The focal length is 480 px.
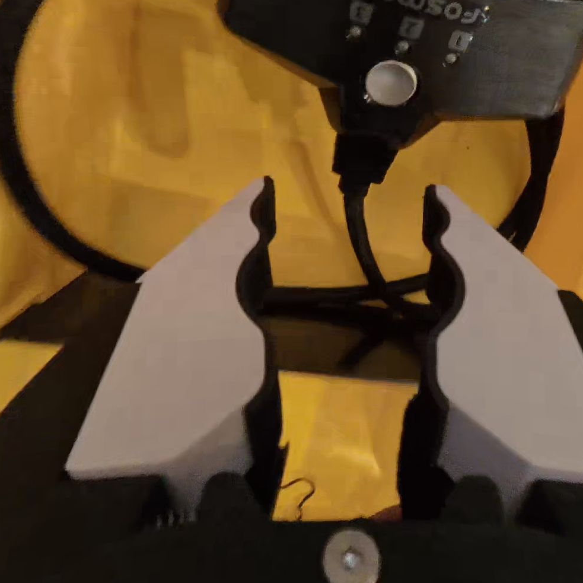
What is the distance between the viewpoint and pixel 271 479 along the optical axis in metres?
0.244

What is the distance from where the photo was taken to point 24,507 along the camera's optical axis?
0.217 feet

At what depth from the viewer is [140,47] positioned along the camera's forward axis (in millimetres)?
183

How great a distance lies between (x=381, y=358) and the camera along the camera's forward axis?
6.75 inches

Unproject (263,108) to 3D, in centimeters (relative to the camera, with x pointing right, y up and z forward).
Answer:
(-1.0, 7.8, 19.3)

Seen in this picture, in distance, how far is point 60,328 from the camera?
0.151 metres

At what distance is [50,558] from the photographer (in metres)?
0.061

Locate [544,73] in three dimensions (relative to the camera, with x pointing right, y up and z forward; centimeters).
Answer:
(6.4, 5.5, 10.7)

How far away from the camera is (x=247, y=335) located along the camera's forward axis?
0.084 meters

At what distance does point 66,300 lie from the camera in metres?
0.168

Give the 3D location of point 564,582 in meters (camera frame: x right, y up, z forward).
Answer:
(0.028, -0.029, 0.049)

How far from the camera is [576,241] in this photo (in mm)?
189
